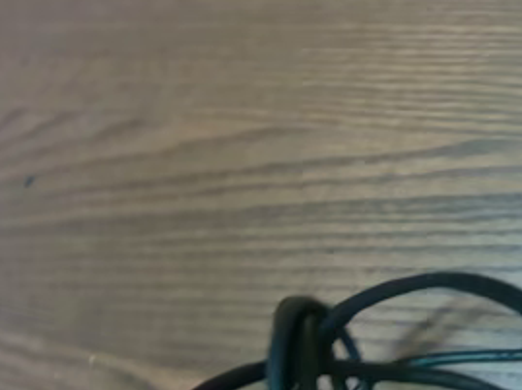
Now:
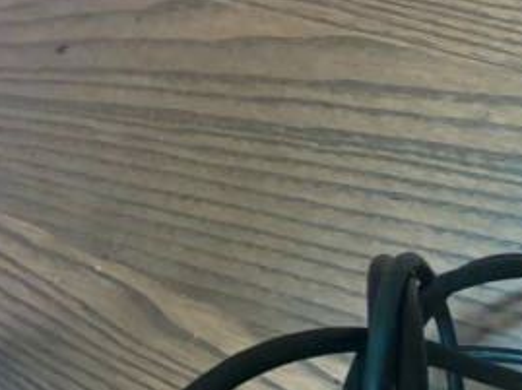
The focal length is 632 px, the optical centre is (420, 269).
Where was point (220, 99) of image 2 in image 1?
[172, 199]
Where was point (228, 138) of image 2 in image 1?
[184, 230]
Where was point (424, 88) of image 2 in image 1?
[338, 158]
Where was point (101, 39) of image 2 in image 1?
[62, 167]
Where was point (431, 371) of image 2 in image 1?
[384, 387]
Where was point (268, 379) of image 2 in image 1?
out of view
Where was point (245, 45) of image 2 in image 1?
[185, 150]
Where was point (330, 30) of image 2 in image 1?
[254, 125]
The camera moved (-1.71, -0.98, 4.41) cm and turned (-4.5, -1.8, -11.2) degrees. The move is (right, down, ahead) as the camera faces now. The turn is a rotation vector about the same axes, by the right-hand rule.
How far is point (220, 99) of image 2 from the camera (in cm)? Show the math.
Same point in image 1: (172, 199)
Lens distortion: small
Without the rotation = (172, 199) rotated by (4.5, 1.8, 11.2) degrees = (214, 104)
Shift in x = 214 − 220 = -6 px, too small to triangulate
Depth ≈ 25.7 cm
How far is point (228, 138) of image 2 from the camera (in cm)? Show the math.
Same point in image 1: (184, 230)
Lens distortion: small
Without the rotation = (184, 230) rotated by (4.5, 1.8, 11.2) degrees = (221, 137)
Shift in x = 221 − 228 = -7 px, too small to triangulate
Depth ≈ 25.1 cm
